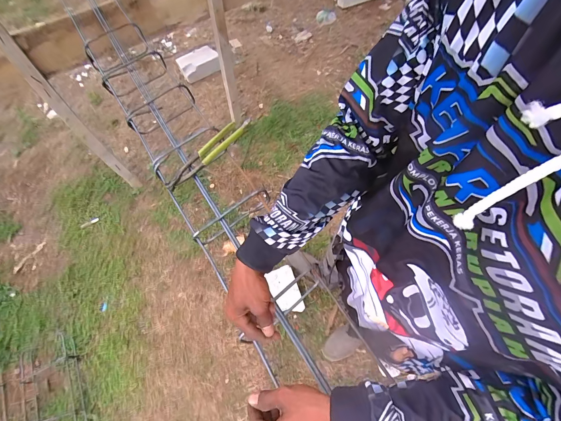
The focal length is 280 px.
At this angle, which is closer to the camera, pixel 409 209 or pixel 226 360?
pixel 409 209

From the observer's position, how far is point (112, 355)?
3.986 feet

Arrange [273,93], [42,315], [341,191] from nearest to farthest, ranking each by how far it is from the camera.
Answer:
[341,191], [42,315], [273,93]

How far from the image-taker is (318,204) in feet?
1.285

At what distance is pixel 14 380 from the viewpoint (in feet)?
3.829

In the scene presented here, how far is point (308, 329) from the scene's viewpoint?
1221 millimetres

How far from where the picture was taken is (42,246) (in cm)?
144.0

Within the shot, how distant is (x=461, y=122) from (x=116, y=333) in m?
1.502

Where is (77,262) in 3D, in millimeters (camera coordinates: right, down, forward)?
(-1007, 260, 1395)

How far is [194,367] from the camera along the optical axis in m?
1.161

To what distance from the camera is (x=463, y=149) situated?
0.693ft

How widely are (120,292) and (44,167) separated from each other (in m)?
0.923

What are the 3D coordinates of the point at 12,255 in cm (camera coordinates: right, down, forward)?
(-134.0, 22.4, 140.6)

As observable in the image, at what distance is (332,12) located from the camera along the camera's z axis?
7.280 ft

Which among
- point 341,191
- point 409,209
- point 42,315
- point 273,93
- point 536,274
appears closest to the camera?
point 536,274

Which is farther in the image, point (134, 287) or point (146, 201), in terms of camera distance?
point (146, 201)

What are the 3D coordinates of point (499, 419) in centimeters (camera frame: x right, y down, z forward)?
(21.6, 20.7, 27.7)

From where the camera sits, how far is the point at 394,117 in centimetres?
31.0

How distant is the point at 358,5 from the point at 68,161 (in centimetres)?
232.8

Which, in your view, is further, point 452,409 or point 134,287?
point 134,287

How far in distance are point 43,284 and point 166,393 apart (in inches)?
31.94

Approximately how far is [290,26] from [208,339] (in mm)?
2278

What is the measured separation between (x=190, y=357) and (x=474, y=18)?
134.5 centimetres
